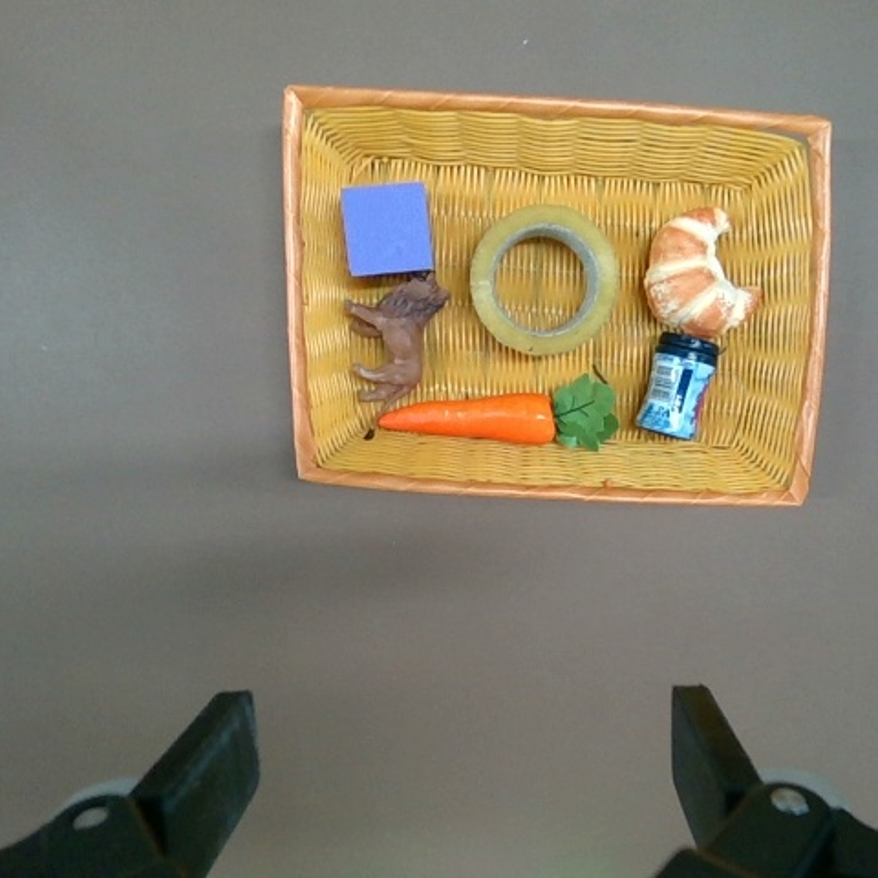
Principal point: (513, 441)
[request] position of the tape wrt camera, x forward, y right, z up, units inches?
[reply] (20.8, 1.0, 6.5)
